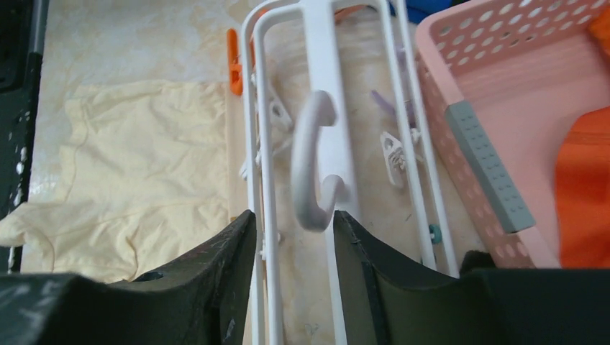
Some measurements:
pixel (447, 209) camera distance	253 millimetres
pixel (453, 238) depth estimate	248 millimetres
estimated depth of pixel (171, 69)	330 millimetres
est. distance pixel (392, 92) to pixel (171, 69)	230 millimetres
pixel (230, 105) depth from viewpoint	300 millimetres
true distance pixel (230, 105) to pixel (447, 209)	216 millimetres
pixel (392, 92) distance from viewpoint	287 millimetres
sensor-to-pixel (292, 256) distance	260 millimetres
